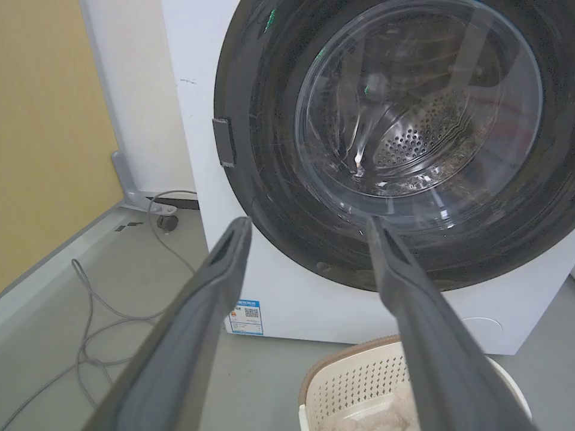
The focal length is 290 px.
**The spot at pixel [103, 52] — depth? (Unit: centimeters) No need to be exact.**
89 centimeters.

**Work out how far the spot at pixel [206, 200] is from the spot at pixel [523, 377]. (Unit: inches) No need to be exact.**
28 inches.

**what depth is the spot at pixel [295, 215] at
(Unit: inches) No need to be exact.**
17 inches.

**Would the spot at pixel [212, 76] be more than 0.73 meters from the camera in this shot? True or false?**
False.

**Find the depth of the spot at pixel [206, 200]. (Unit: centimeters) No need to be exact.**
46 centimeters.

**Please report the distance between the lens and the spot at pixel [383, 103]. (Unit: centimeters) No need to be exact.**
38 centimeters.

